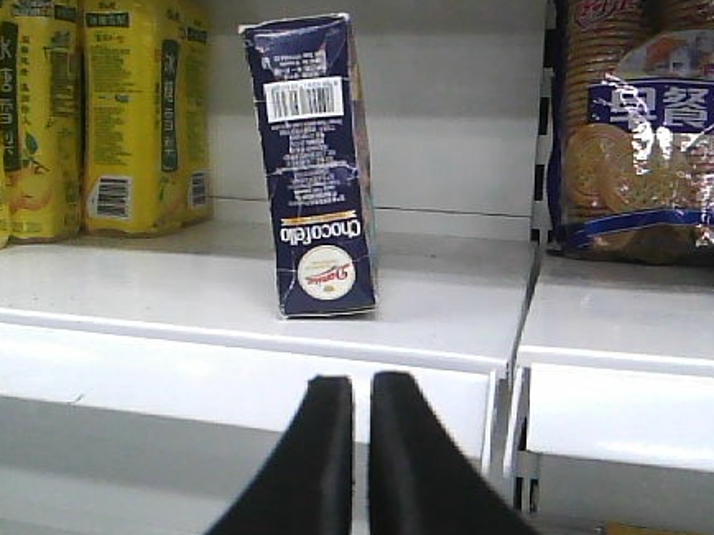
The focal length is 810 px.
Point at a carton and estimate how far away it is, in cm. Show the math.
Position in the image: (300, 58)
Edges: (294, 19), (336, 313)
Size in pixels = √((336 − 294)² + (313 − 19)²) = 297 px
True size ≈ 11.9 cm
Depth = focal length × true size ÷ size in pixels = 810 × 11.9 ÷ 297 = 32.5 cm
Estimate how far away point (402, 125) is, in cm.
62.7
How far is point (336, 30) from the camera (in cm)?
32.1
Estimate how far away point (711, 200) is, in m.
0.48
